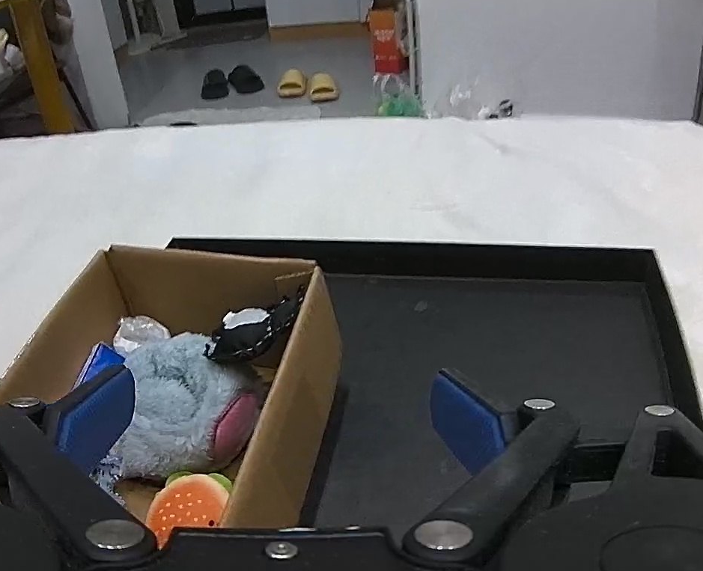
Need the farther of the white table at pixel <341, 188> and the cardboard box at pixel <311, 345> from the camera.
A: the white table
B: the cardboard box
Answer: A
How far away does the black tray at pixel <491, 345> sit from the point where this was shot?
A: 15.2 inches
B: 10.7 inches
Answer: A
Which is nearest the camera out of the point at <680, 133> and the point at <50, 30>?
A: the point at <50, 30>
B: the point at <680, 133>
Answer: B
